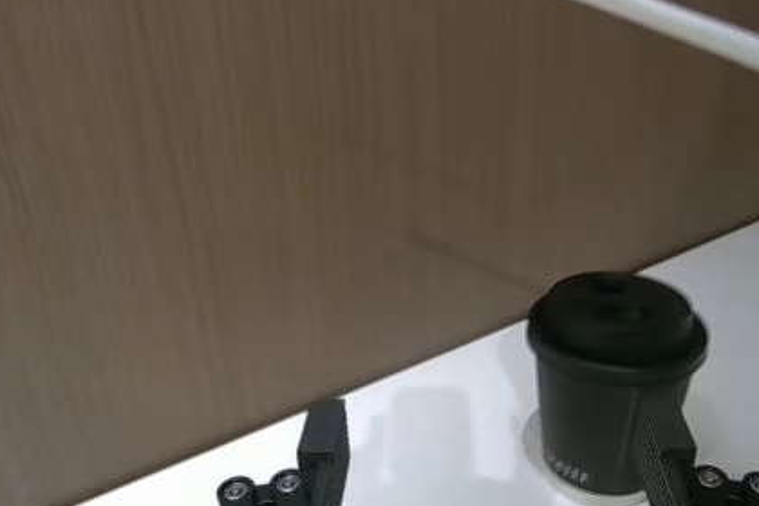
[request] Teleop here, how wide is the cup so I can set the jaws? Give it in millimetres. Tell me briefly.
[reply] The cup is roughly 69 millimeters across.
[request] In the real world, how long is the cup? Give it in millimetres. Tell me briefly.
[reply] Physically, the cup is about 109 millimeters in length.
